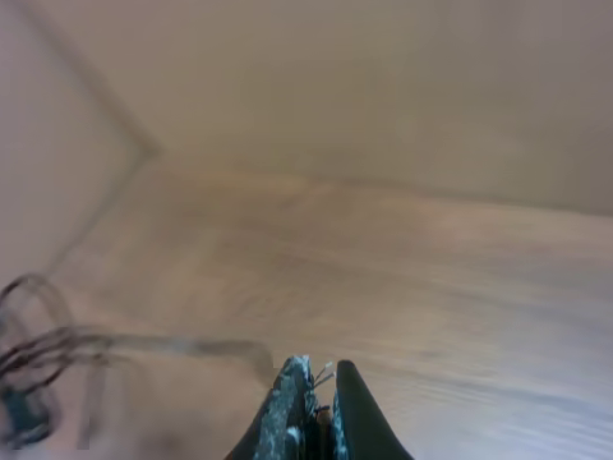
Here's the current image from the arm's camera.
> Judging by depth only, is the point at x=13, y=394 nearer to the viewer than the point at x=517, y=436?
No
> closer to camera: the point at x=56, y=369 or the point at x=556, y=257?
The point at x=556, y=257, it seems.
> Tell me the distance from the viewpoint to the point at x=137, y=70. [mm]
About 831 millimeters from the camera.
> Depth reading at the point at x=249, y=286? [mm]
I'd say 699 millimeters.
> Please give distance of the point at x=119, y=60 from the point at x=13, y=394. [mm]
Around 649 millimeters, point to point.
